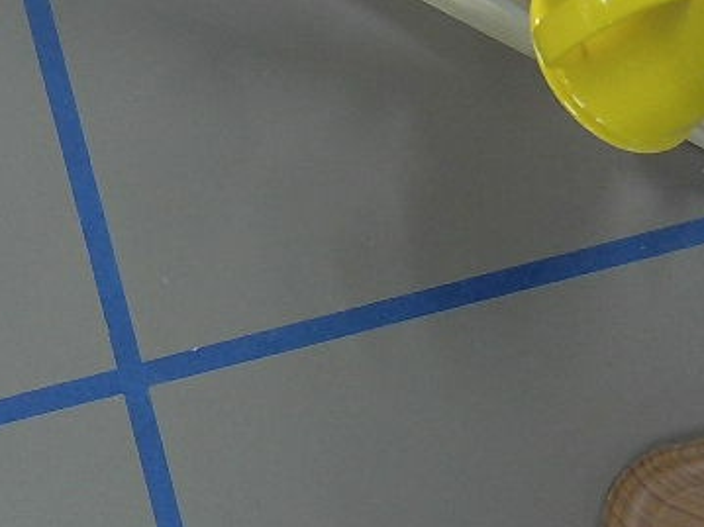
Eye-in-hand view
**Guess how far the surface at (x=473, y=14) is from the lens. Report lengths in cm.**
35.6 cm.

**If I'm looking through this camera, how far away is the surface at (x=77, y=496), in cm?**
35.3 cm.

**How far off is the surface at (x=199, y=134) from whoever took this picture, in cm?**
35.8 cm.

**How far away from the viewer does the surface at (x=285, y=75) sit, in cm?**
36.1 cm.

